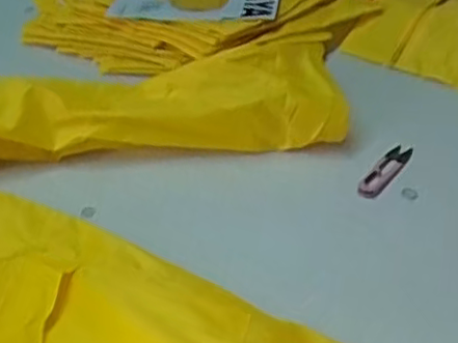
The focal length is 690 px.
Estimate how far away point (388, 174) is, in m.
0.725
